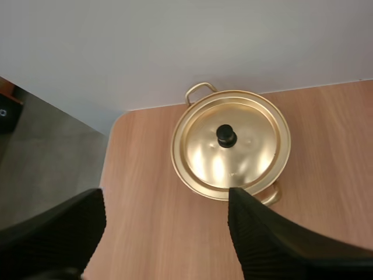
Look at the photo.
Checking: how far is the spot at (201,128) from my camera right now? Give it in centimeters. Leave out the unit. 35.0
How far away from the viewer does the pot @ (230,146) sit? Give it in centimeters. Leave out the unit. 31.7
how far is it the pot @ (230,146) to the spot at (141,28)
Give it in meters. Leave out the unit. 0.198
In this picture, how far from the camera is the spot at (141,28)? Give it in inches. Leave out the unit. 11.7
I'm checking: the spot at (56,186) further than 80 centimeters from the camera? yep
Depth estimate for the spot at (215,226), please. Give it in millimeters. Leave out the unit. 358
